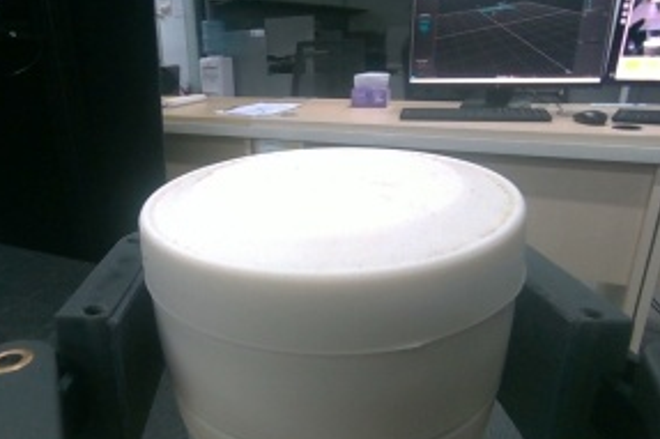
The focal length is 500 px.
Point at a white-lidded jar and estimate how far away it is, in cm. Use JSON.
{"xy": [334, 265], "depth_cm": 6.0}
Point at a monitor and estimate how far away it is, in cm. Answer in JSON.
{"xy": [509, 28], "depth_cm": 165.6}
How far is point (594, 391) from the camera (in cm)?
7.3
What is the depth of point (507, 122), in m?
1.457
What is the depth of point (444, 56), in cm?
177.3
